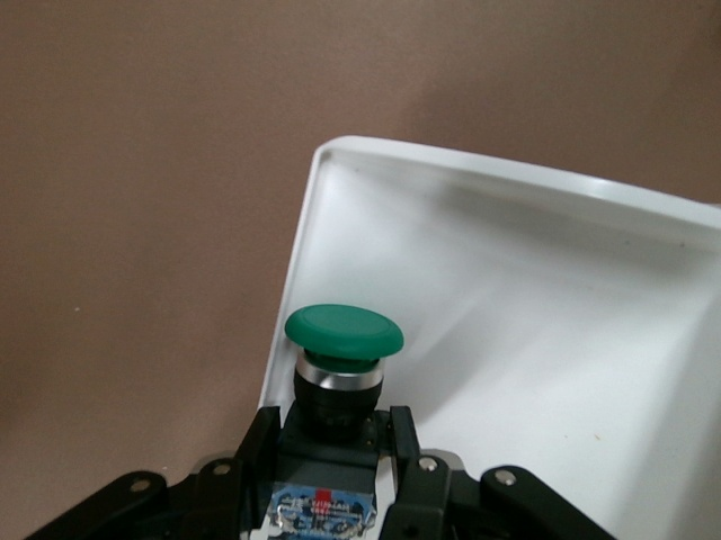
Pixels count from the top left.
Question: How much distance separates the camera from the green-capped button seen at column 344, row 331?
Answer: Approximately 12.9 cm

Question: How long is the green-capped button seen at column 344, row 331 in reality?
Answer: Approximately 3.6 cm

